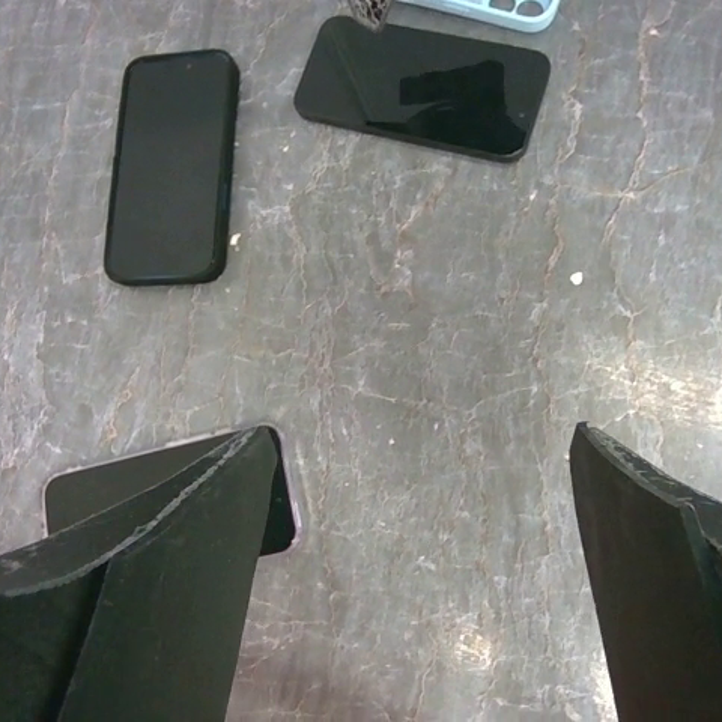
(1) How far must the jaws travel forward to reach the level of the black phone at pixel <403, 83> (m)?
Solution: Looks like 0.298 meters.
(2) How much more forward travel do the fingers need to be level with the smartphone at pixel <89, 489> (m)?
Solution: That'd be 0.098 meters.
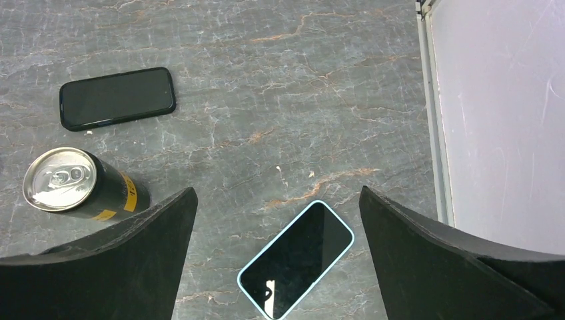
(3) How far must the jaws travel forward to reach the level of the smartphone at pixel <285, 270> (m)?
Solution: Looks like 0.040 meters.
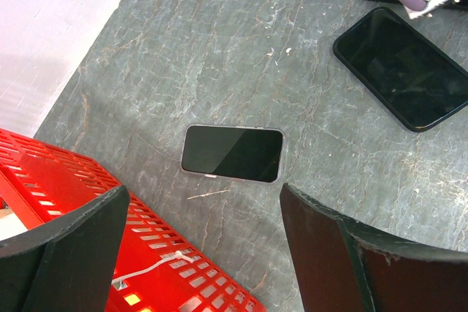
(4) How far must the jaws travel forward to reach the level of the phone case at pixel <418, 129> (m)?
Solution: Looks like 0.138 meters.
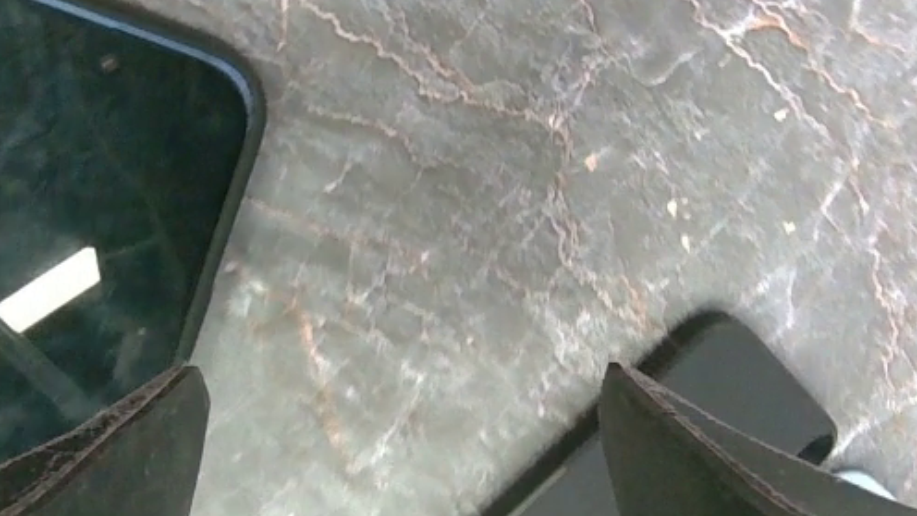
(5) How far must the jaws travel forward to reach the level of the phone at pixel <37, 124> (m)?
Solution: Looks like 0.038 meters.
